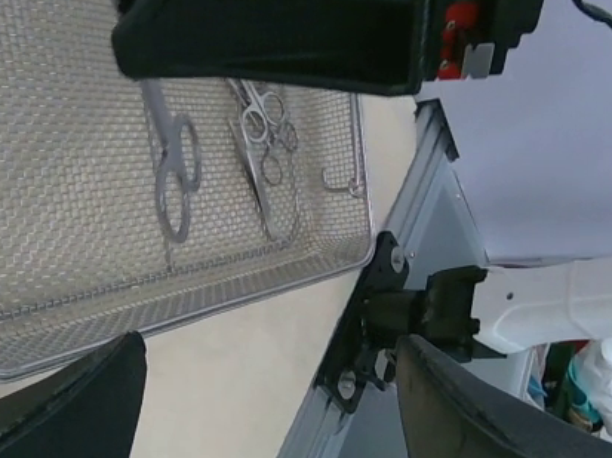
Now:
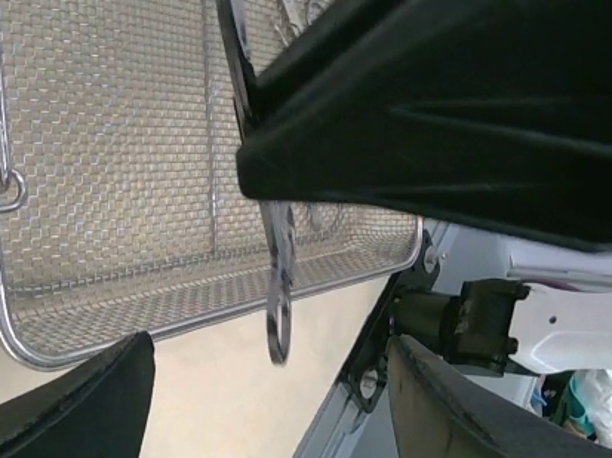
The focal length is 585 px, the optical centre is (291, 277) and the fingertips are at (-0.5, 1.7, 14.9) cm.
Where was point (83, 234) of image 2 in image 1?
[38, 262]
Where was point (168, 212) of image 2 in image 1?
[120, 234]
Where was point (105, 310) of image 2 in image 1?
[66, 330]
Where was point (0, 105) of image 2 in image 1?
out of view
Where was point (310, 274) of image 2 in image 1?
[271, 279]
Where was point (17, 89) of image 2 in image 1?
out of view
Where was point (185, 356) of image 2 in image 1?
[154, 366]
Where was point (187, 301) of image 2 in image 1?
[149, 314]
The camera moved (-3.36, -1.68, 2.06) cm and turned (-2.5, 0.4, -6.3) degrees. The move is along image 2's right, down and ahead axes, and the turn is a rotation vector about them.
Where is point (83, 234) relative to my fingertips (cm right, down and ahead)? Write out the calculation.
In image 1: (38, 262)
Lens distortion: small
Corrected for the turn = (38, 262) rotated by (2.5, -0.4, 6.3) degrees = (37, 208)
Shift in x = 37 - 83 = -46 px
Pixels from centre = 37 - 291 = -254 px
Depth = (focal length * move right - pixels from centre * move ahead) / shift = (585 * (-3.36) - (-254) * 2.06) / (-46) = (-1965.6 - (-523.24)) / (-46) = -1442.36 / (-46) = 31.4 cm
Right of the camera = (x - centre x) * depth / focal length = (83 - 291) * 31.4 / 585 = -11.2 cm
Down from the camera = (y - centre y) * depth / focal length = (234 - 277) * 31.4 / 585 = -2.3 cm
From the fingertips = (right, down, depth) - fingertips = (-11.2, -2.3, 31.4) - (-0.5, 1.7, 14.9) = (-10.7, -4.0, 16.5) cm
Would the fingertips close on that exact spot? no
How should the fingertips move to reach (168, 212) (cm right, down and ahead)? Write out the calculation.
In image 1: (120, 234)
Lens distortion: small
Corrected for the turn = (120, 234) rotated by (2.5, -0.4, 6.3) degrees = (122, 189)
Shift in x = 122 - 168 = -46 px
Pixels from centre = 122 - 291 = -169 px
Depth = (focal length * move right - pixels from centre * move ahead) / shift = (585 * (-3.36) - (-169) * 2.06) / (-46) = (-1965.6 - (-348.14)) / (-46) = -1617.46 / (-46) = 35.2 cm
Right of the camera = (x - centre x) * depth / focal length = (168 - 291) * 35.2 / 585 = -7.4 cm
Down from the camera = (y - centre y) * depth / focal length = (212 - 277) * 35.2 / 585 = -3.9 cm
From the fingertips = (right, down, depth) - fingertips = (-7.4, -3.9, 35.2) - (-0.5, 1.7, 14.9) = (-6.9, -5.6, 20.3) cm
Would the fingertips close on that exact spot? no
